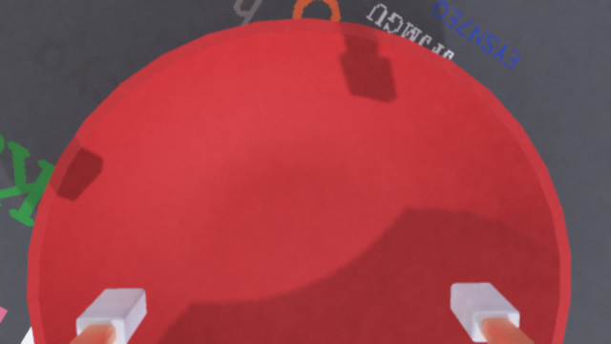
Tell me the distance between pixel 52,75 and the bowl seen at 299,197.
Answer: 8.9 centimetres
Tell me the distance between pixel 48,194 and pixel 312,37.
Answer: 7.9 centimetres
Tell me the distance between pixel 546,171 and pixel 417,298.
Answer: 6.3 centimetres
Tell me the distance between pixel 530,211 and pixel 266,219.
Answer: 8.0 centimetres
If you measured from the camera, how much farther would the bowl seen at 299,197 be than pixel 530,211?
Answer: 2.6 centimetres
